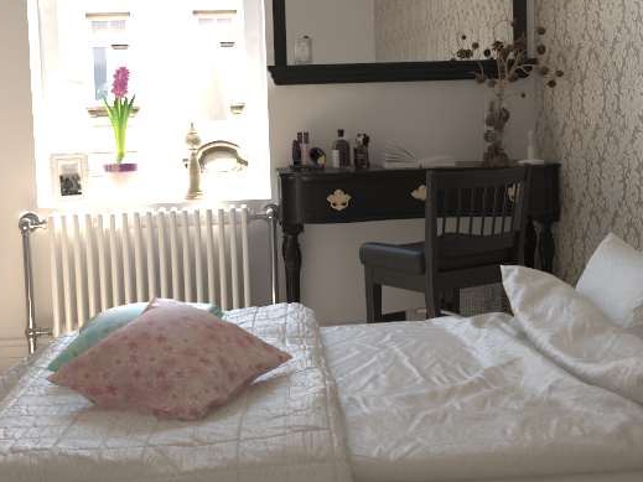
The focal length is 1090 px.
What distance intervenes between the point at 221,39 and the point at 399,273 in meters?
1.53

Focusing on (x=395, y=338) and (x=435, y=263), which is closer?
(x=395, y=338)

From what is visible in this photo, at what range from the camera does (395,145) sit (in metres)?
4.46

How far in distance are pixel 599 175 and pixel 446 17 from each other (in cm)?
107

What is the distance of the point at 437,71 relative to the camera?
4486 millimetres

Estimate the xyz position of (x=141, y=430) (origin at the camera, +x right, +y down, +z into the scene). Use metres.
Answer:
(-0.33, 0.35, 2.03)

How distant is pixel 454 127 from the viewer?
4570 mm

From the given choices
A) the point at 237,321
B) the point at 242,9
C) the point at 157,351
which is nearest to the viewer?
the point at 157,351

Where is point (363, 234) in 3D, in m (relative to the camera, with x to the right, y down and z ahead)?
(0.18, -0.03, 4.59)

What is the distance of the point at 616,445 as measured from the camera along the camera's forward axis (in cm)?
195

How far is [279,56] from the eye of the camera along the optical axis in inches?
175

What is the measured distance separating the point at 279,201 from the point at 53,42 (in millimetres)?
1204

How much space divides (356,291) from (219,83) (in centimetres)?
104

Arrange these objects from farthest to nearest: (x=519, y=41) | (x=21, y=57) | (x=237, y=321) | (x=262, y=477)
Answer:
(x=21, y=57) → (x=519, y=41) → (x=237, y=321) → (x=262, y=477)

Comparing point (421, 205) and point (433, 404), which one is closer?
point (433, 404)

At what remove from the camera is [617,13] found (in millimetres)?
3565

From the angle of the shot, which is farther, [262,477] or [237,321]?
[237,321]

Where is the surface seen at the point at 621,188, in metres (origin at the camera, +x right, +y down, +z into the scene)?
(0.99, -0.17, 3.62)

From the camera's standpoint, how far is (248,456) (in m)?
1.86

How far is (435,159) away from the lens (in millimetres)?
4312

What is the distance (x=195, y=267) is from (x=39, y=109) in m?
0.93

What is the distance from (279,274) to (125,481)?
2753 millimetres

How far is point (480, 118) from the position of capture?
457cm
